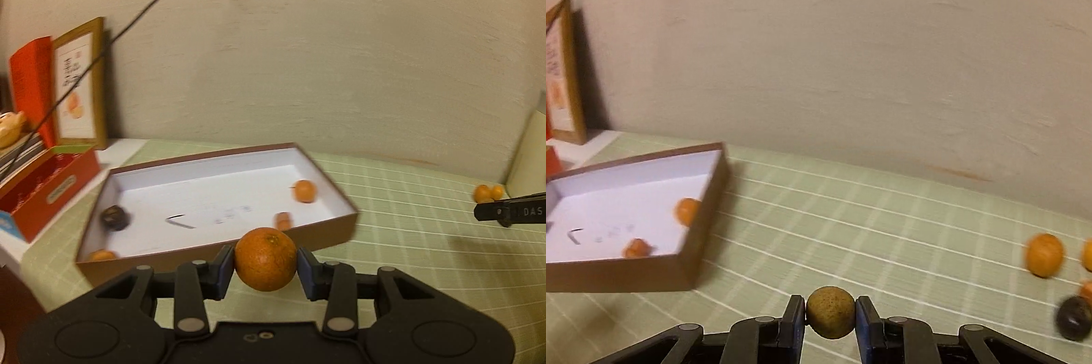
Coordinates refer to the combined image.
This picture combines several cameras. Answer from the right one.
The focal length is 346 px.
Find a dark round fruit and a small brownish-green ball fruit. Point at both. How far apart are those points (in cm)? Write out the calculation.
Dark round fruit: at (1074, 317), depth ≈ 21.1 cm
Small brownish-green ball fruit: at (831, 313), depth ≈ 12.1 cm
Offset in the image plane ≈ 19.2 cm
Depth offset = 21.1 - 12.1 = 9.0 cm
Total distance = √(offset in the image plane² + depth offset²) = √(19.2² + 9.0²) = 21.2 cm
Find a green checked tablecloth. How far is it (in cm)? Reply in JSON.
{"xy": [877, 225], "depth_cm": 34.0}
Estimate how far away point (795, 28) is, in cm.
37.1
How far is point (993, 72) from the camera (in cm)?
30.6
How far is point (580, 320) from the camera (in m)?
0.26
